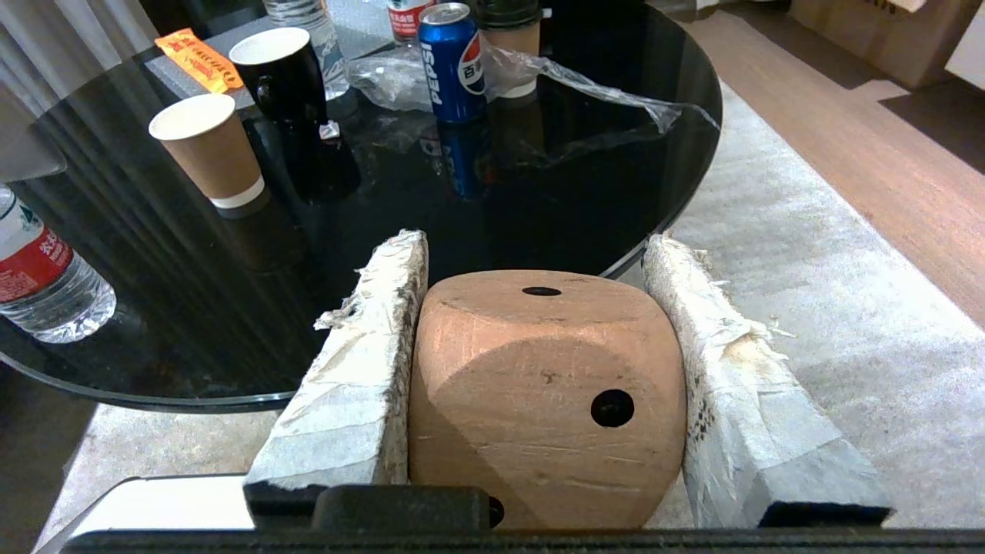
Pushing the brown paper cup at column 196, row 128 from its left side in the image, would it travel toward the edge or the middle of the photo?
the middle

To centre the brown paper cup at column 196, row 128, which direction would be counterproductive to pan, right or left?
right

